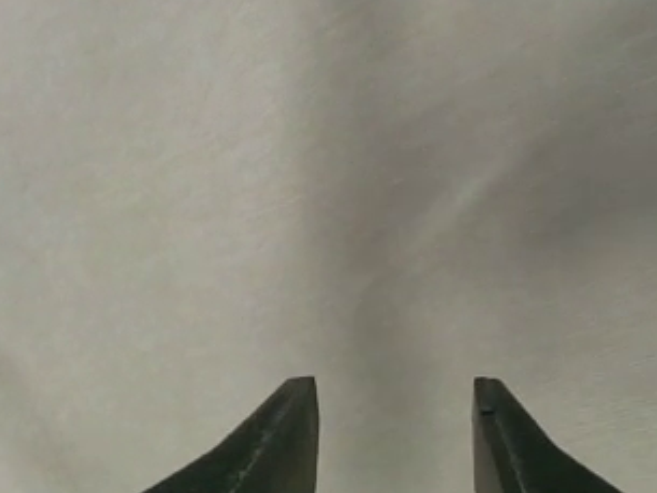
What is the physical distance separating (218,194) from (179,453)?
7.8 cm

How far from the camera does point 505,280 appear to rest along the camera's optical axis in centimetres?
17.5

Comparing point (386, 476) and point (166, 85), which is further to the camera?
point (386, 476)

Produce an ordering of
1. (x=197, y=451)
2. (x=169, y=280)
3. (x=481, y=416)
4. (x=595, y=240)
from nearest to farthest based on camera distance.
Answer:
(x=481, y=416)
(x=595, y=240)
(x=169, y=280)
(x=197, y=451)

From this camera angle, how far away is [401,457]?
0.204m

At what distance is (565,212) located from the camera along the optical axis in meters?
0.164

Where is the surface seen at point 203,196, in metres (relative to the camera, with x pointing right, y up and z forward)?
(-0.027, 0.011, 0.192)

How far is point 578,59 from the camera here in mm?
152

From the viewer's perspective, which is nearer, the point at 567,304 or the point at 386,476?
the point at 567,304

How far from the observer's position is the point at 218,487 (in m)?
0.096

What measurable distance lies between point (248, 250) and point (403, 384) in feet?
0.153

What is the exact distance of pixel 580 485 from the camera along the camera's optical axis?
0.300ft

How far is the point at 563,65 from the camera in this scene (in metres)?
0.153

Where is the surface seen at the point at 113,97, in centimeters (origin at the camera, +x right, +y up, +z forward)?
(-4.6, 3.2, 19.0)

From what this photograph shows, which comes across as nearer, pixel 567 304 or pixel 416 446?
pixel 567 304

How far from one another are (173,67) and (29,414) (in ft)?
0.378

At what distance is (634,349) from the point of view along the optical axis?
171 mm

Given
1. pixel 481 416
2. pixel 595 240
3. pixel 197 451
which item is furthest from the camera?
pixel 197 451

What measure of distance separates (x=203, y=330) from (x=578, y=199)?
0.096 meters

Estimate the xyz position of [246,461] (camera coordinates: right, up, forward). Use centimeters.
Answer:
(-1.0, -2.7, 10.5)

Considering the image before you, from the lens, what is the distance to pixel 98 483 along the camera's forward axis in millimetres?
245

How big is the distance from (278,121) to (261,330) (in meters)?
0.052

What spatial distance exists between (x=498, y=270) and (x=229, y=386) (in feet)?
0.253
